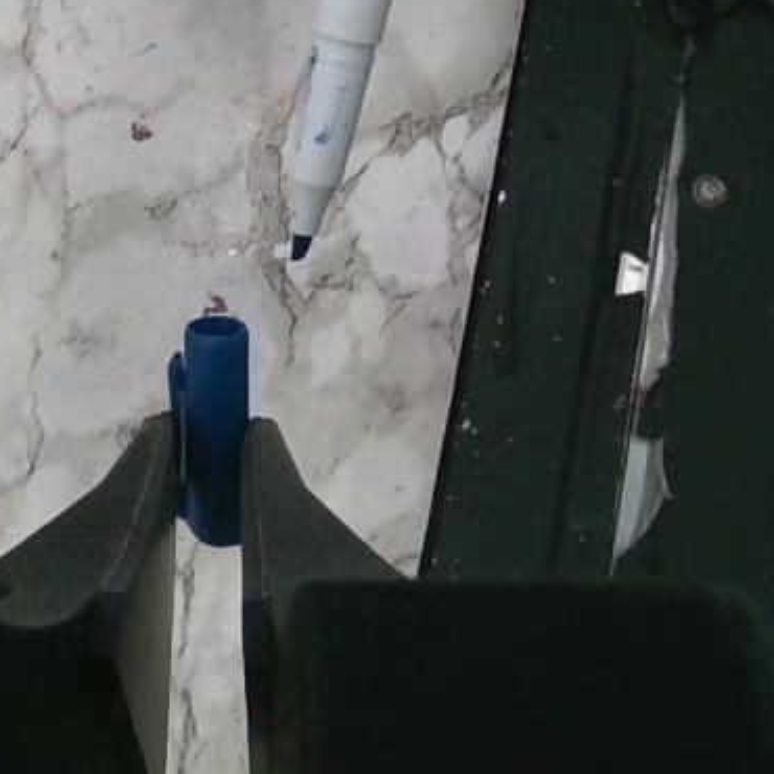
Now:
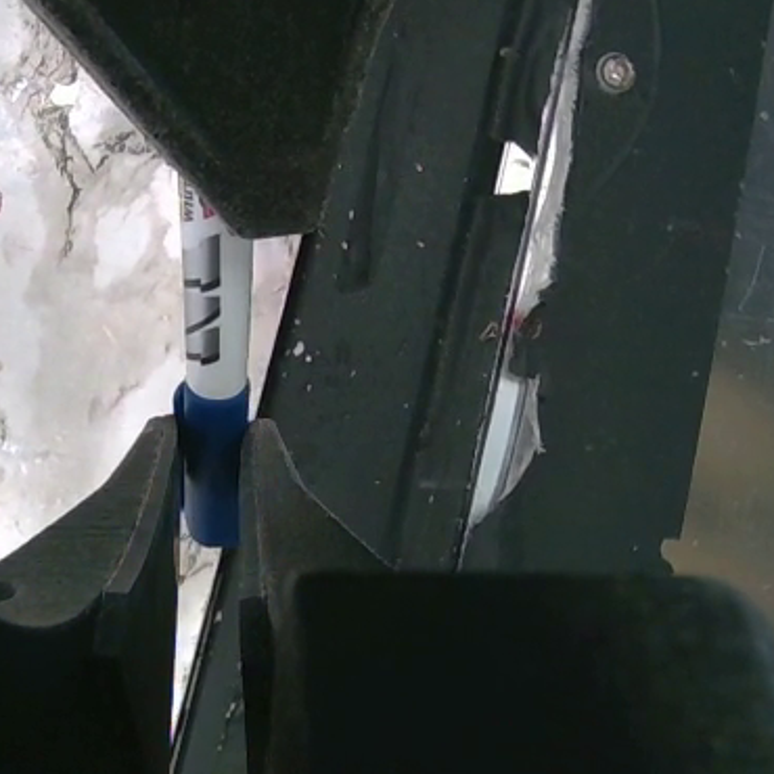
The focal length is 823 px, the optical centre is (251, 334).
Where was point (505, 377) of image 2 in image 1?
[635, 439]
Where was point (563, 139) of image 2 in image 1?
[669, 247]
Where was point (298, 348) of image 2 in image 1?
[465, 424]
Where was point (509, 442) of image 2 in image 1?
[643, 491]
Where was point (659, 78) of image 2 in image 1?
[750, 190]
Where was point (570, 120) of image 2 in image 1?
[673, 232]
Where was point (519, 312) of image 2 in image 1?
[643, 387]
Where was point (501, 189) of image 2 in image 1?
[620, 290]
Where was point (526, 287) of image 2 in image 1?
[647, 366]
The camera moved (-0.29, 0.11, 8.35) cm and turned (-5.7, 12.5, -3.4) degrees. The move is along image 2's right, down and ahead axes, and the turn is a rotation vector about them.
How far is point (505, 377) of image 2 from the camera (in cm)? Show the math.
In image 1: (635, 439)
Lens distortion: small
Corrected for the turn = (635, 439) rotated by (5.7, -12.5, 3.4) degrees = (428, 368)
Shift in x = 428 - 505 = -77 px
Pixels from centre = 428 - 251 = 177 px
Depth = (focal length * move right - pixels from centre * move ahead) / shift = (823 * (-0.29) - 177 * 8.35) / (-77) = (-238.67 - 1477.95) / (-77) = -1716.62 / (-77) = 22.3 cm
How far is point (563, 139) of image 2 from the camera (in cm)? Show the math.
In image 1: (669, 247)
Lens distortion: small
Corrected for the turn = (669, 247) rotated by (5.7, -12.5, 3.4) degrees = (473, 192)
Shift in x = 473 - 563 = -90 px
Pixels from centre = 473 - 251 = 222 px
Depth = (focal length * move right - pixels from centre * move ahead) / shift = (823 * (-0.29) - 222 * 8.35) / (-90) = (-238.67 - 1853.7) / (-90) = -2092.37 / (-90) = 23.2 cm
